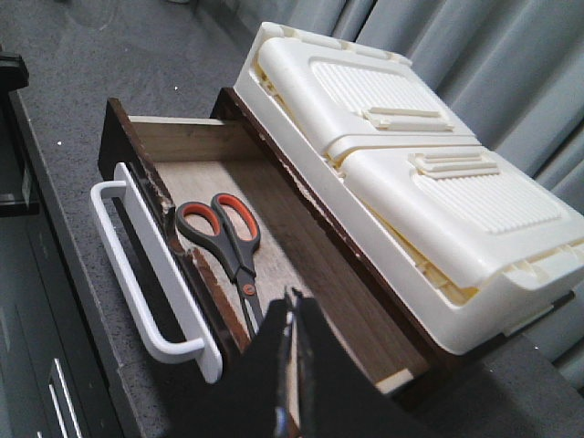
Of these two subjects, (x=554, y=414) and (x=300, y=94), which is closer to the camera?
(x=300, y=94)

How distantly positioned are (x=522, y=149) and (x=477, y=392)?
36.3 centimetres

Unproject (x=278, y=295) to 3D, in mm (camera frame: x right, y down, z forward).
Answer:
(-15, 76, 395)

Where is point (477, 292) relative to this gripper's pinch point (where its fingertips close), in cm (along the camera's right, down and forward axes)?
(11.5, 2.1, 16.8)

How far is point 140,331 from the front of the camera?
0.276 meters

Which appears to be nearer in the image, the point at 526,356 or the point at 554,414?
the point at 554,414

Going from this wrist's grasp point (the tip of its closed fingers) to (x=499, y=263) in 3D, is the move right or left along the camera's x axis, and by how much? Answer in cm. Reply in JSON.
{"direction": "right", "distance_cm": 12.5}

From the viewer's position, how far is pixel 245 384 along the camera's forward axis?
0.245 ft

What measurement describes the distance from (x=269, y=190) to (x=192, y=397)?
0.223m

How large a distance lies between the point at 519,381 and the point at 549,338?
12.2 cm

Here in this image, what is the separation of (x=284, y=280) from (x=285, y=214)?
0.089 m

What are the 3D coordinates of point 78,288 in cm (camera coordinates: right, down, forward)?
(-22.7, 8.3, 47.1)

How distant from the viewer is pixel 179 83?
2.845 feet

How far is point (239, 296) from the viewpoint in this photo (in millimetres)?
371

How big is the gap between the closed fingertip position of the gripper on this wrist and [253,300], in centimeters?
25.5

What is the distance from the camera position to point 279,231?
0.458 metres

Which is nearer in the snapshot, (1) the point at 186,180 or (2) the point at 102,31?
(1) the point at 186,180

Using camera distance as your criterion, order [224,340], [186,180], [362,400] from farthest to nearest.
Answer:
1. [186,180]
2. [224,340]
3. [362,400]

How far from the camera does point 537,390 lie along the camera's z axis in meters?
0.641

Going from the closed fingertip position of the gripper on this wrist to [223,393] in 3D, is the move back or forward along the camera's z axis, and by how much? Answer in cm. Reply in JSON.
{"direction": "back", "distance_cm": 4.5}

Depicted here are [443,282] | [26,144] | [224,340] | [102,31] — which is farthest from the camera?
[102,31]

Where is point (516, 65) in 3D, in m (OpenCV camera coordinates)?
(0.351, -0.229, 0.715)

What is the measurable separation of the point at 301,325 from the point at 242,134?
1.358ft

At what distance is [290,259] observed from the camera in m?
0.435

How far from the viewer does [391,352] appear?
34.2cm

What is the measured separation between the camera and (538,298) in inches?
12.00

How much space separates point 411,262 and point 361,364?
112 millimetres
